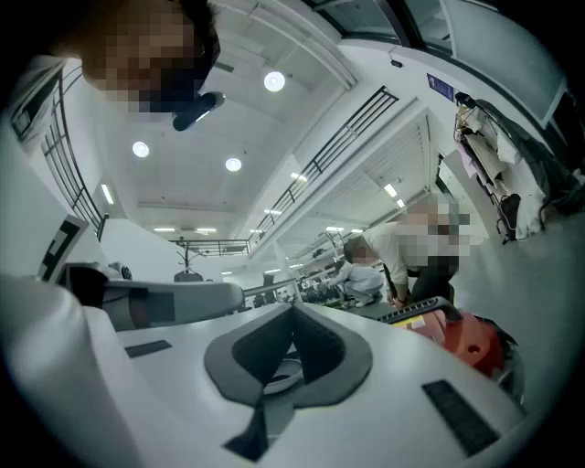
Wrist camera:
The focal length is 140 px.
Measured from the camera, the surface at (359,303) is 168.4cm away.
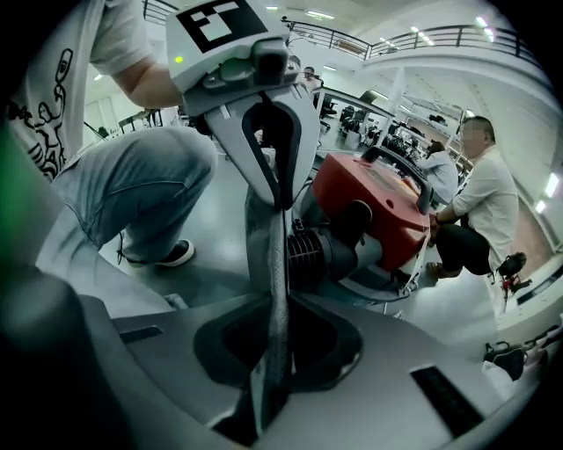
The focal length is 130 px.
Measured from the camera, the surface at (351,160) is 18.6cm away.
